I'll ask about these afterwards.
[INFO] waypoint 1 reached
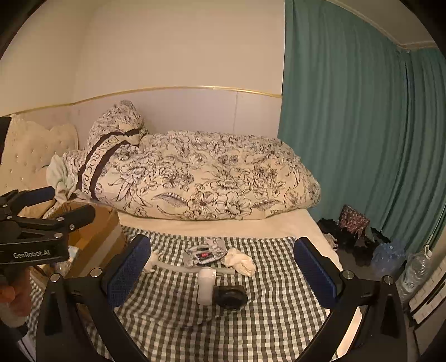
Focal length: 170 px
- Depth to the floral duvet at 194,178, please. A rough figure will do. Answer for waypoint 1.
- About 655 millimeters.
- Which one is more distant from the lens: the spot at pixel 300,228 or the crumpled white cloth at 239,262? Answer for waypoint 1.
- It would be the spot at pixel 300,228.
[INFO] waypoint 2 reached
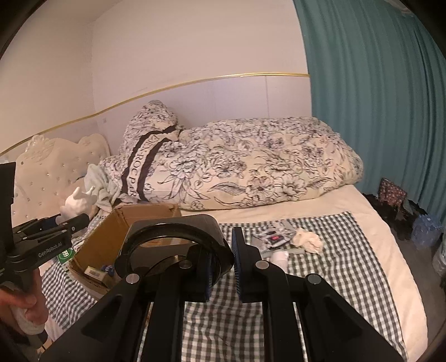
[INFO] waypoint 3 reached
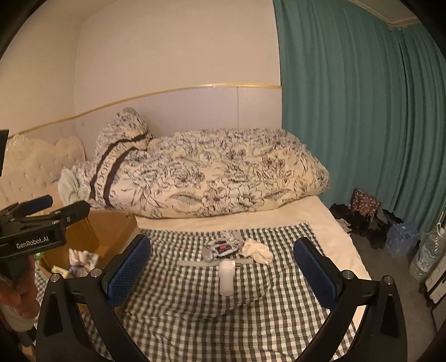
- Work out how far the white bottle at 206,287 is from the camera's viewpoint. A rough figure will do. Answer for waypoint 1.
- About 351 millimeters from the camera.
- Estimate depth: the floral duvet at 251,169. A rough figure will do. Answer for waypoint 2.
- It's roughly 637 millimeters from the lens.
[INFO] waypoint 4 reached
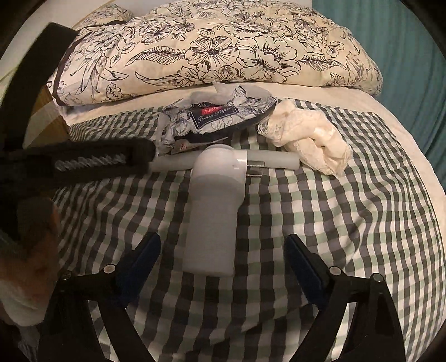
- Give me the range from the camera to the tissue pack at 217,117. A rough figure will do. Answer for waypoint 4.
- Approximately 134 millimeters.
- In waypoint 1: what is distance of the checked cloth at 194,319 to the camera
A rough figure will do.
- Around 282 millimeters.
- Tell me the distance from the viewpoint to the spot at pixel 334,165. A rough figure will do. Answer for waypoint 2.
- Looks like 612 millimeters.
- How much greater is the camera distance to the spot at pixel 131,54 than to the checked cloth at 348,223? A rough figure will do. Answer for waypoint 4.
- by 132 millimeters
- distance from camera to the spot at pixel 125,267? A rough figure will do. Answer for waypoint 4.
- 66 millimeters.
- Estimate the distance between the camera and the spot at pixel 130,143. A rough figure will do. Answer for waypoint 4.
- Roughly 95 millimeters.
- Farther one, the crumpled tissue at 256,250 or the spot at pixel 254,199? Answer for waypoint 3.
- The spot at pixel 254,199 is deeper.
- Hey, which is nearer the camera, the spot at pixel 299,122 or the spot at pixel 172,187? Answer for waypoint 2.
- I'd say the spot at pixel 172,187.
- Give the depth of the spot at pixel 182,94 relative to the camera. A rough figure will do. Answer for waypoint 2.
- Approximately 1201 millimeters.
